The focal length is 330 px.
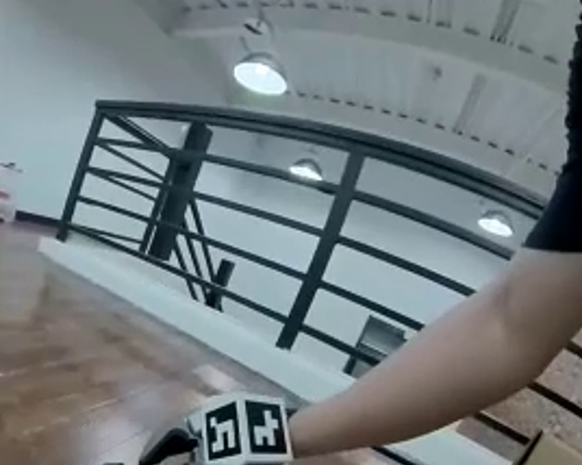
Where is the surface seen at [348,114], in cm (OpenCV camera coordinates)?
(90.9, -176.5, 529.6)

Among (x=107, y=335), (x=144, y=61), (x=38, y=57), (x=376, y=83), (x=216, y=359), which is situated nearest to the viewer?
(x=107, y=335)

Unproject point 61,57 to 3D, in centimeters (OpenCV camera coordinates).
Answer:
(-194.4, -181.6, 253.5)

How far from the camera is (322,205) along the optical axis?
654.0 centimetres

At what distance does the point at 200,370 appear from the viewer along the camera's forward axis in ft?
3.033

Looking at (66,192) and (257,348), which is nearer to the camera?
(257,348)

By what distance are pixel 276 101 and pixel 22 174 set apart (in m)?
4.112

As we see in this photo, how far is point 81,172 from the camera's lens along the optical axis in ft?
5.411

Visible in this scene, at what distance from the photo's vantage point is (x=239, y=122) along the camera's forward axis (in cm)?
146.6

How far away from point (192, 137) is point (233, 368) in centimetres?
220.5

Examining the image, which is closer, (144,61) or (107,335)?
(107,335)

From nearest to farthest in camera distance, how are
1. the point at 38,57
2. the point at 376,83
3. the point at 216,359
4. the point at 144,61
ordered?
the point at 216,359, the point at 38,57, the point at 144,61, the point at 376,83

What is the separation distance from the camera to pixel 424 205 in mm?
6293

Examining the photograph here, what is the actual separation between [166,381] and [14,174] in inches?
102.20

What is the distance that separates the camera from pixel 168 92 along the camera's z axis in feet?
13.633

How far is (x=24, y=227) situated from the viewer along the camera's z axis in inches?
86.75

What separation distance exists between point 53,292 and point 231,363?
2.430ft

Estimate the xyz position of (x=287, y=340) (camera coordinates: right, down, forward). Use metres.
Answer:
(0.002, 0.402, 1.242)

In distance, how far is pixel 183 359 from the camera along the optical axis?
0.944 metres

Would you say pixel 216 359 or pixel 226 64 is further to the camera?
pixel 226 64

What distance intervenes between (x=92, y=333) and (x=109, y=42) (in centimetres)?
347.1

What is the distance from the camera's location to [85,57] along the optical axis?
2.797 metres

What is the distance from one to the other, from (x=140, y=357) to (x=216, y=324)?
17.92 inches
